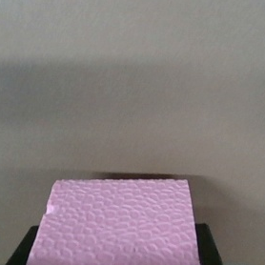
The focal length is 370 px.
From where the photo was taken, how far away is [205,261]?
0.13m

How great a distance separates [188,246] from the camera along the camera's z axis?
0.410 ft

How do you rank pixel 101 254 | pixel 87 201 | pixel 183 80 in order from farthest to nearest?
pixel 183 80 → pixel 87 201 → pixel 101 254

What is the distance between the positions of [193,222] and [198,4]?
0.09m

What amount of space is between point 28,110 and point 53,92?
16 mm

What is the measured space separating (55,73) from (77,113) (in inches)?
0.87

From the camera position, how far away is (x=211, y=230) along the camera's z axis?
0.18 m

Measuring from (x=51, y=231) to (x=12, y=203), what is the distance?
0.07m

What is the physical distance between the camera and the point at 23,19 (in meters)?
0.17

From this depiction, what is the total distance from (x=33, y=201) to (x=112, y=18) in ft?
0.33

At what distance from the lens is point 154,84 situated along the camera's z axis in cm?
16.8

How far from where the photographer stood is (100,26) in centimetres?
16.4

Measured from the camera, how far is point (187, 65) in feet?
0.54

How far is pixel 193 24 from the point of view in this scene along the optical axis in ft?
0.53

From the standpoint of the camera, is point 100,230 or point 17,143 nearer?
point 100,230

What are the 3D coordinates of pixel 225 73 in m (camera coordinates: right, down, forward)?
(0.042, -0.026, 0.163)

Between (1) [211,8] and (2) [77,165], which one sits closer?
(1) [211,8]

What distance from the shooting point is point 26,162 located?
0.19 m

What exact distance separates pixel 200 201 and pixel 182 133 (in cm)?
3.5

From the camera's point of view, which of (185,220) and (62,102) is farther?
(62,102)

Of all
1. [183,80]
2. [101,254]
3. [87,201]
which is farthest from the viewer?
[183,80]

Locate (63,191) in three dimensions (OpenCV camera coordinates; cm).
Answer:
(-2.8, 2.3, 15.1)

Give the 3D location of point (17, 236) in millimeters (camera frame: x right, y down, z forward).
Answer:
(-61, 55, 202)
